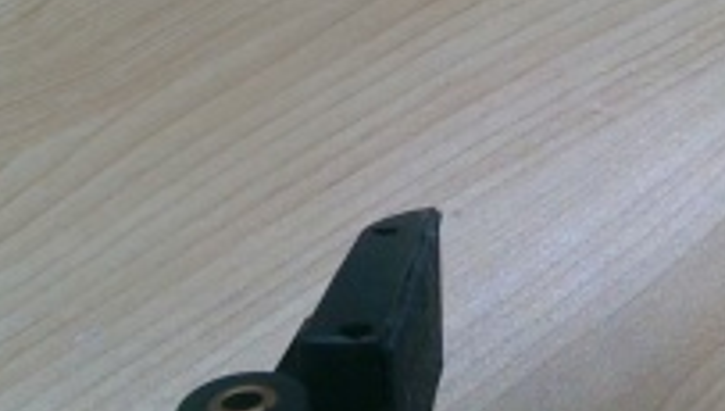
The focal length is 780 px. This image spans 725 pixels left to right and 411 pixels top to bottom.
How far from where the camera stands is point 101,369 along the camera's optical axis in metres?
0.168

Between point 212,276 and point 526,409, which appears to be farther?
point 212,276

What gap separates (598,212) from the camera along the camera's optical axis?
171 millimetres

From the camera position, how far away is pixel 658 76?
0.628 ft

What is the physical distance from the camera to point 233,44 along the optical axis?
219 mm

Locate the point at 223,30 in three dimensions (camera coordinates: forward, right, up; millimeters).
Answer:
(223, -36, 47)

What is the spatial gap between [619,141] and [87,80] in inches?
5.41

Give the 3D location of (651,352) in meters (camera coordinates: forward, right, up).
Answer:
(0.149, 0.059, -0.030)

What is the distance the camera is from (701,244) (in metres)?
0.161

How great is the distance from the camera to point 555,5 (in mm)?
211

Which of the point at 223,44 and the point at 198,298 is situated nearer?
the point at 198,298

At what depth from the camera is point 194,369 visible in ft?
0.541

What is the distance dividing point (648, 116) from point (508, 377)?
0.077 m

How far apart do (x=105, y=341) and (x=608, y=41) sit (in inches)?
5.55

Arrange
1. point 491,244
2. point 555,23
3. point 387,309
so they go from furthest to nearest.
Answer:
point 555,23 > point 491,244 > point 387,309

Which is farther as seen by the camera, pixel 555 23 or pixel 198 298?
pixel 555 23

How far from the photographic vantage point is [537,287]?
162 millimetres

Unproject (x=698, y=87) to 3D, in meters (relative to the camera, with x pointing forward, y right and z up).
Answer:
(0.187, 0.086, 0.030)

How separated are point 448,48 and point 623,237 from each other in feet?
0.239

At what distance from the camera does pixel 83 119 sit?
21.0 centimetres

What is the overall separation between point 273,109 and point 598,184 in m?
0.083

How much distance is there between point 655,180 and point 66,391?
5.24 inches

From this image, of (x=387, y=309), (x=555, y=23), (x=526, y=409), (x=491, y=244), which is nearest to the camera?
(x=387, y=309)
